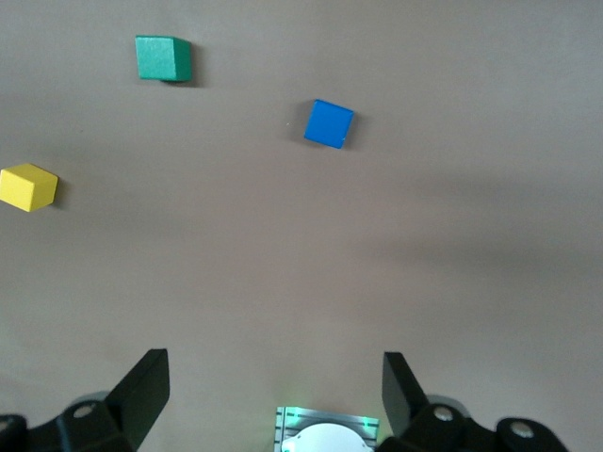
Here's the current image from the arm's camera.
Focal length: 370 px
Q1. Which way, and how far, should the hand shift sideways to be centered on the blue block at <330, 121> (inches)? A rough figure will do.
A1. Roughly 2 inches to the right.

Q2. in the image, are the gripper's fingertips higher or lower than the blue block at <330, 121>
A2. In the image, the gripper's fingertips appear lower than the blue block at <330, 121>.

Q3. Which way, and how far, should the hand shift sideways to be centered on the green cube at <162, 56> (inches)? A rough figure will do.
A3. Roughly 6 inches to the left.

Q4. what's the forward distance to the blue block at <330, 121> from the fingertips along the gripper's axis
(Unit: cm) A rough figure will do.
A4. Around 31 centimeters forward.

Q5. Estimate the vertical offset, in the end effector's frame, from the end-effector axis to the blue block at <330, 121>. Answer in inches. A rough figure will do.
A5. Move 6 inches up.

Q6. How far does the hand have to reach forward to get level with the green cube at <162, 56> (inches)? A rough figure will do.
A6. Close to 12 inches.

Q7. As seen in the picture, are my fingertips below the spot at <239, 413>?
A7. No.

